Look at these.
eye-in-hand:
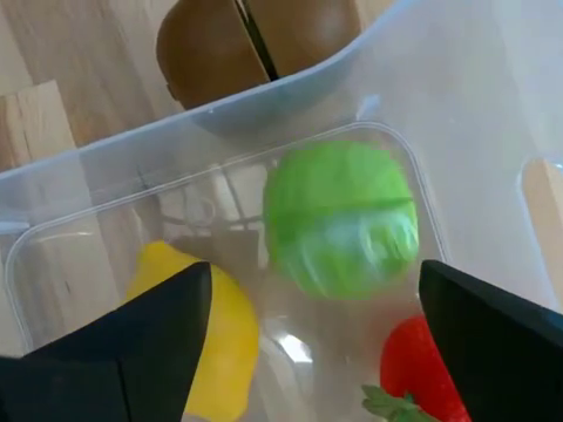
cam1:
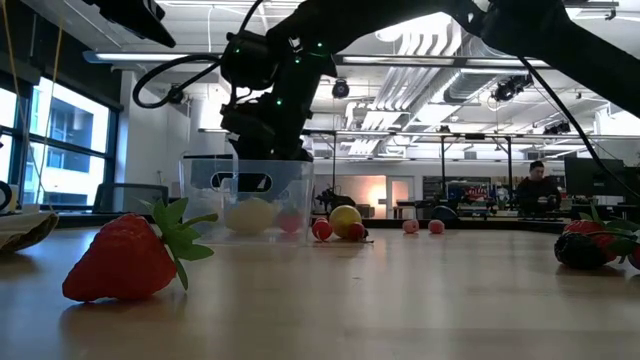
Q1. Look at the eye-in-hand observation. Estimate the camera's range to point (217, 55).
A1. Estimated at 4.6 inches.

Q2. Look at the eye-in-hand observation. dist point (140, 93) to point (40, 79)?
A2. Somewhere around 1.7 inches.

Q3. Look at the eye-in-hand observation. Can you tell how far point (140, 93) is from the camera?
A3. I'd say 6.1 inches.

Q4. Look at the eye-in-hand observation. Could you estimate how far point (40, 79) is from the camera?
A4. 6.1 inches, roughly.

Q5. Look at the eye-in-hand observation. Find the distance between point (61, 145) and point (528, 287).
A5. ~7.7 inches

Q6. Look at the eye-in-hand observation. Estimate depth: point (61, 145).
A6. It's 6.1 inches away.

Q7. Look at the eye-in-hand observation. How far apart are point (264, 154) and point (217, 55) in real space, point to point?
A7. roughly 1.8 inches

